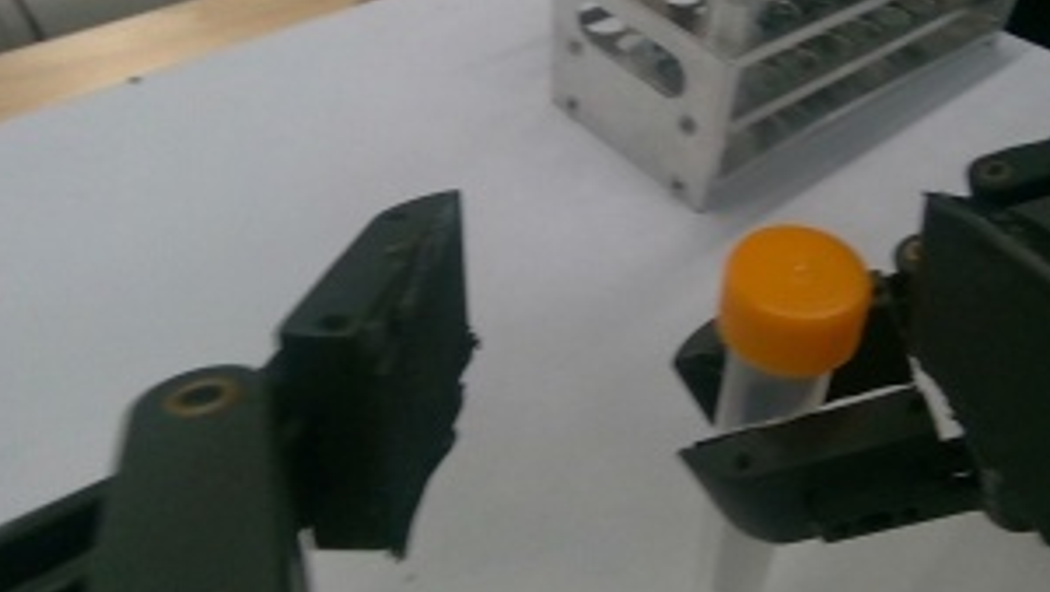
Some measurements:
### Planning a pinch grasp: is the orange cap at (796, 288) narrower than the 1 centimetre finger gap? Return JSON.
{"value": false}

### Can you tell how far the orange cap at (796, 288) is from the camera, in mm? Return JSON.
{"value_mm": 110}

